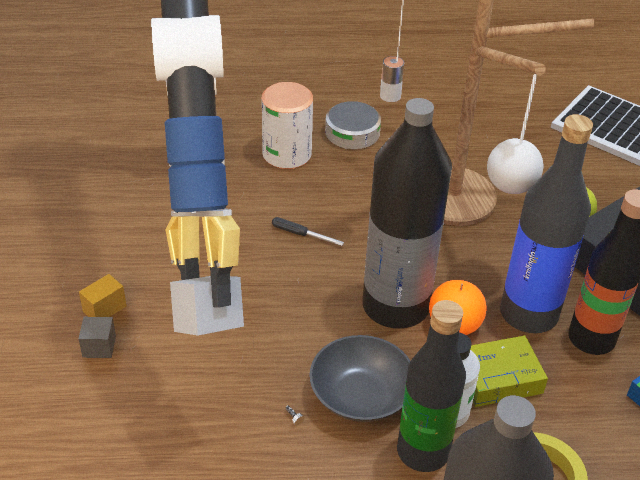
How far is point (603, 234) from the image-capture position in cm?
128.6

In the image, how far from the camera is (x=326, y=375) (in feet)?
3.80

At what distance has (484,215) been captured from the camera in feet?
4.50

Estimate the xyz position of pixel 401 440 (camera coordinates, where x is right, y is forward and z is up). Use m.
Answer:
(0.089, 1.072, -0.220)

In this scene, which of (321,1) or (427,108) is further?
(321,1)

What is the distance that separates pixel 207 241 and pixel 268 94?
47.8 centimetres

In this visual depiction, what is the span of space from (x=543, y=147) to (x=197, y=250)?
69.5 cm

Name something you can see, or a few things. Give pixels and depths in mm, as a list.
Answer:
- block [201, 308]: 974 mm
- cube [97, 337]: 1161 mm

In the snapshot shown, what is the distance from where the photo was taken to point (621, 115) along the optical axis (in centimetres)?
154.4

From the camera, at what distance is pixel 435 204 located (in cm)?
109.7

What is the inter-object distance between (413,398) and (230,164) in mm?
575

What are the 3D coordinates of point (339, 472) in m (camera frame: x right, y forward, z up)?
(0.021, 1.076, -0.256)

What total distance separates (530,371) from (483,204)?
31.4cm

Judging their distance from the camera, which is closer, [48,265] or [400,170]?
[400,170]

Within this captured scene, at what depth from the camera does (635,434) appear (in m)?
1.12

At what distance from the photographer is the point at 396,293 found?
118.7 centimetres

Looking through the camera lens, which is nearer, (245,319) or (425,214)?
(425,214)

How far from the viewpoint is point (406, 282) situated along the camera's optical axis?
1173 millimetres
